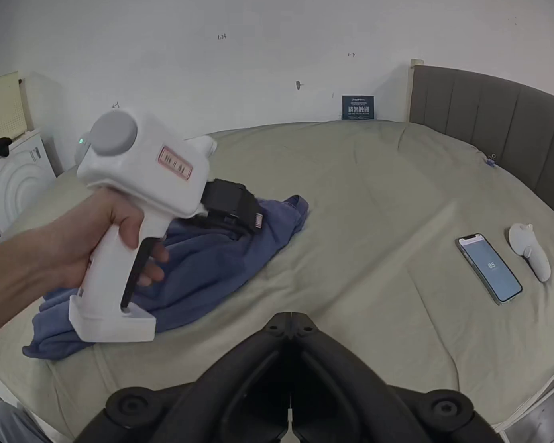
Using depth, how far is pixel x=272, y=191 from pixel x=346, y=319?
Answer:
31.4 cm
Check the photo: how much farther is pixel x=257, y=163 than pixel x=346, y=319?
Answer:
37.0 cm
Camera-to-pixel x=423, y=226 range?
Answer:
34.4 cm
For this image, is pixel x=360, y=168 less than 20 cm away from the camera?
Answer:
no
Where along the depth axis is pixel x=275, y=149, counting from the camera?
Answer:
69.2 cm
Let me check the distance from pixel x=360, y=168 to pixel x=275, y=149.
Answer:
28.5 cm
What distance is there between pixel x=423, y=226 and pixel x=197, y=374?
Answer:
40.6 cm
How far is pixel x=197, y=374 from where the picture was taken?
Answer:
20.5 cm
